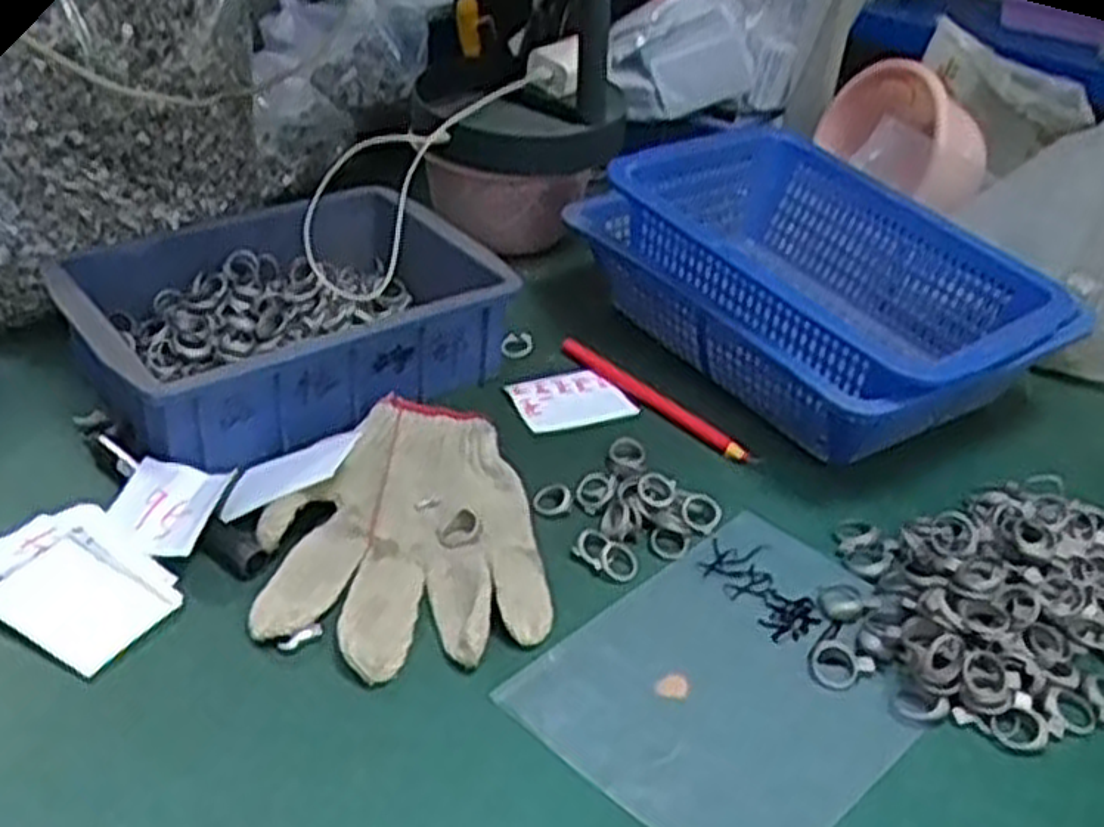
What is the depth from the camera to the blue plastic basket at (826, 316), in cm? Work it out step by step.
Opposite edges: (609, 166), (1007, 390)
Actual span across the line of sight ≈ 30.6 cm
Span in pixels = sqrt((1007 - 609)^2 + (390 - 166)^2) = 457 px
Focal length ≈ 1100 px
Depth = focal length * actual span / span in pixels = 1100 * 30.6 / 457 = 73.7 cm
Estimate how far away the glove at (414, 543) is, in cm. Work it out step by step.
Opposite edges: (250, 607), (554, 605)
Actual span across the line of sight ≈ 16.0 cm
Span in pixels = sqrt((554 - 250)^2 + (607 - 605)^2) = 304 px
Depth = focal length * actual span / span in pixels = 1100 * 16.0 / 304 = 57.9 cm
